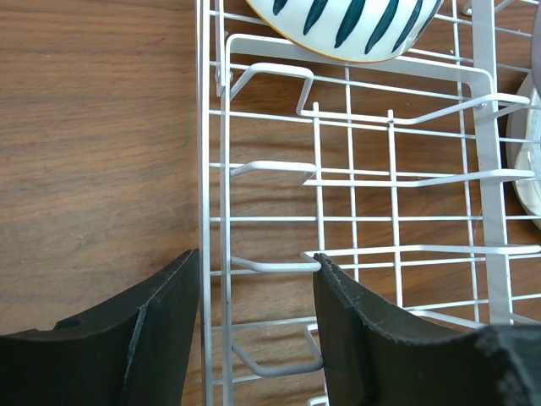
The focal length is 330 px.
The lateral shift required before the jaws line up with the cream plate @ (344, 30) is 1.6 inches to the right.
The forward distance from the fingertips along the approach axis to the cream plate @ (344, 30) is 3.1 inches.
